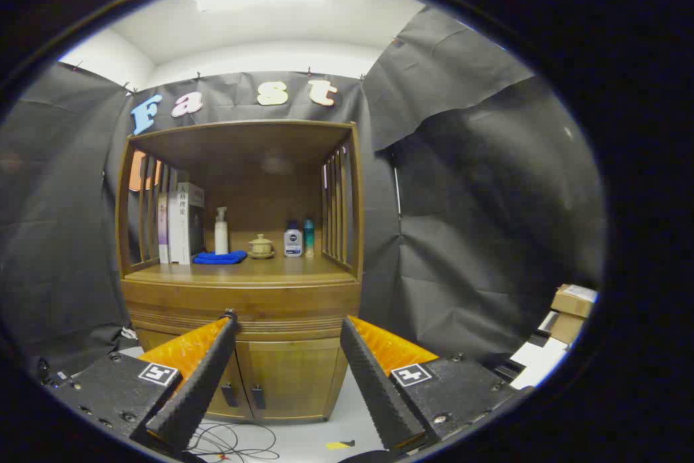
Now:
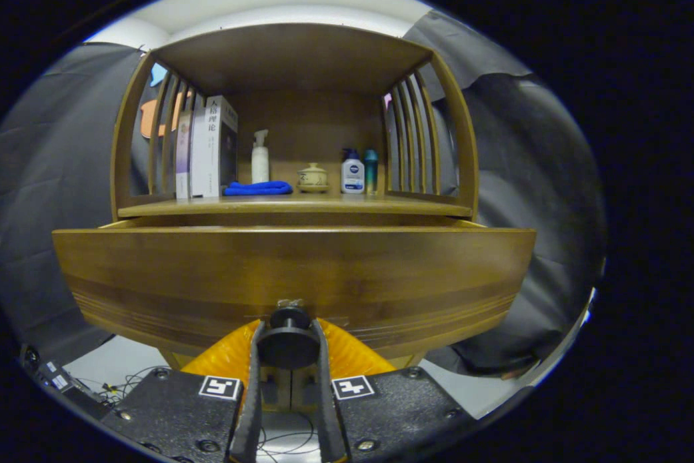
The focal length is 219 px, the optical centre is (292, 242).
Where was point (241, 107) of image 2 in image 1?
[206, 182]
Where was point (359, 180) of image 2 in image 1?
[297, 246]
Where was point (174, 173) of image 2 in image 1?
[157, 243]
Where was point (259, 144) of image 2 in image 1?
[220, 219]
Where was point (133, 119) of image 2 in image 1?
[125, 211]
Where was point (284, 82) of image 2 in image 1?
[239, 162]
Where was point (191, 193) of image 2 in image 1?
[170, 260]
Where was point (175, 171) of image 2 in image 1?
[158, 242]
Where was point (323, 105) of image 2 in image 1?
[271, 180]
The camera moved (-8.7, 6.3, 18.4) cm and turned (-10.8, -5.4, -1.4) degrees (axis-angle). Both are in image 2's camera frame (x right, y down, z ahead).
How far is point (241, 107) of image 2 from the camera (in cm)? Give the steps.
In image 1: (206, 182)
Lens distortion: too large to triangulate
Estimated depth ≈ 50.9 cm
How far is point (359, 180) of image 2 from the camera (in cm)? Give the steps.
In image 1: (297, 246)
Lens distortion: too large to triangulate
Estimated depth ≈ 53.3 cm
